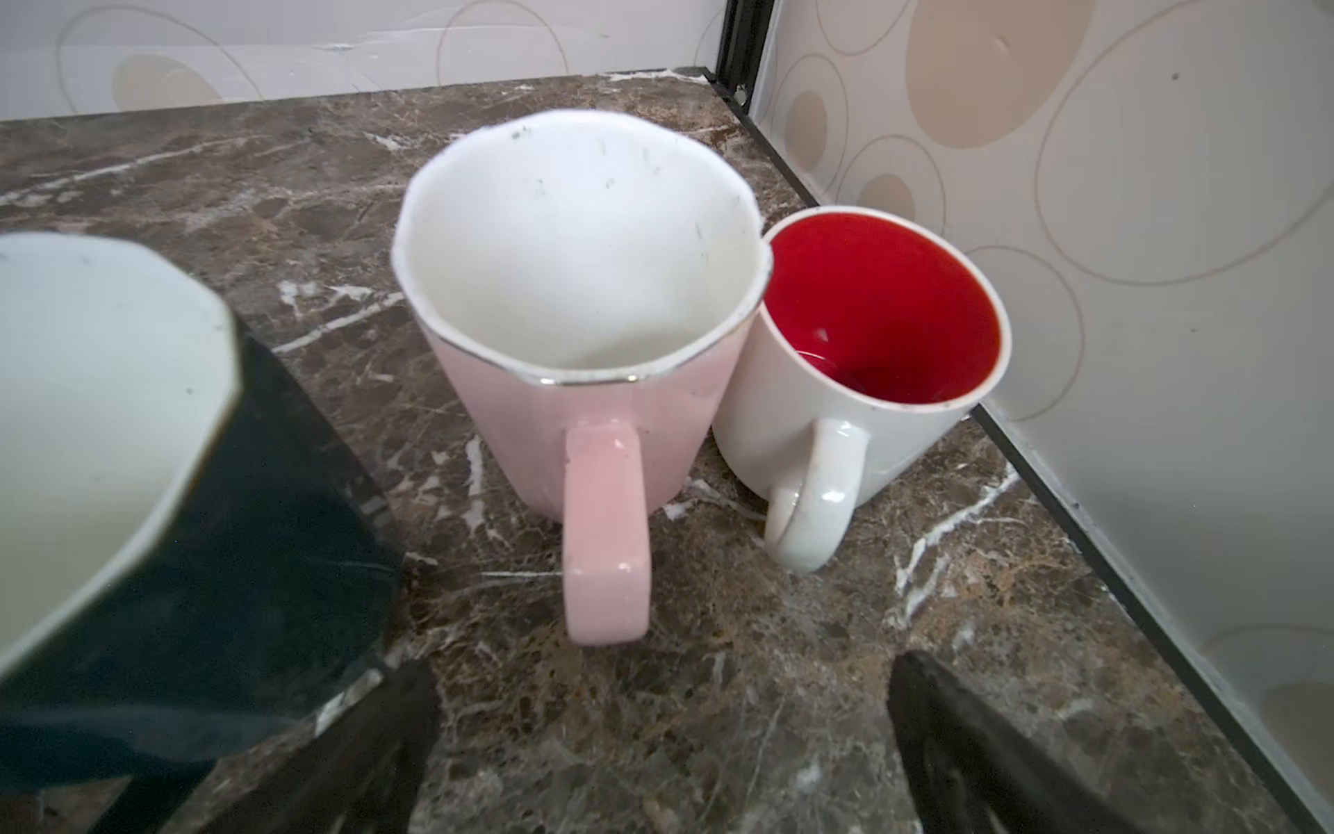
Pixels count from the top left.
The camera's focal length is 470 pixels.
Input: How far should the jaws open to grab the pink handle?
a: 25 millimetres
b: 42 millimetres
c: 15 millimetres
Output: c
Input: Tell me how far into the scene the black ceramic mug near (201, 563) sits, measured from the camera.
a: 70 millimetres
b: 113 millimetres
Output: a
